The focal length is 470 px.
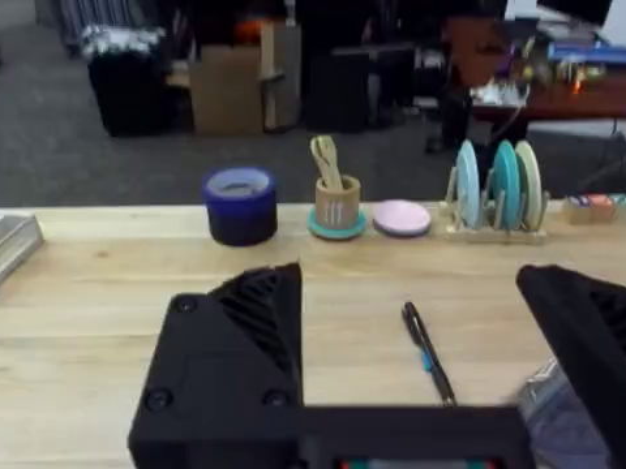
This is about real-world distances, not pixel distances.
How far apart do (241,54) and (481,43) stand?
164.2 centimetres

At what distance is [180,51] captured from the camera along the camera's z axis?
11.006 ft

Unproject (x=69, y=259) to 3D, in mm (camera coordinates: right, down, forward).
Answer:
(-310, 32, 598)

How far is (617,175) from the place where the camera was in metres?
2.691

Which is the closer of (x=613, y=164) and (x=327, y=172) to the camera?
(x=327, y=172)

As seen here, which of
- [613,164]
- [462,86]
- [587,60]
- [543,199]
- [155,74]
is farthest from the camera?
[155,74]

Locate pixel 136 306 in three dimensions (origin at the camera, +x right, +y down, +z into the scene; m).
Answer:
(-0.198, 0.081, 0.526)

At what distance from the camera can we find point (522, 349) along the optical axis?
47.7 centimetres

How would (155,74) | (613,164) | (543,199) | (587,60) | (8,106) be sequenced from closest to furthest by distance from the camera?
(543,199) < (587,60) < (613,164) < (155,74) < (8,106)

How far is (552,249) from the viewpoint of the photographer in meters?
0.622

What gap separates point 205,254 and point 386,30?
3334 millimetres

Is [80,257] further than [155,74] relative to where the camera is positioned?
No

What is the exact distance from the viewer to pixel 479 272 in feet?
1.901

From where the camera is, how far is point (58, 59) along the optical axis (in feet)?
16.647

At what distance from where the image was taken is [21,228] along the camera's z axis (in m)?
0.600

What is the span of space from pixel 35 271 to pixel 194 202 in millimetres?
1977

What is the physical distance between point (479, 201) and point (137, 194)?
2.321 m

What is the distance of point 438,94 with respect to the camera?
3514mm

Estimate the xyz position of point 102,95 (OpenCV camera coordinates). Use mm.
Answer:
(-1395, -919, 3126)

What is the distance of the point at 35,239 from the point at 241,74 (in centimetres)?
267.1

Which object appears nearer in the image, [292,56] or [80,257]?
[80,257]

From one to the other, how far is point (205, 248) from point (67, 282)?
6.63 inches

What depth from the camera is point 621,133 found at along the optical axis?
3.072m
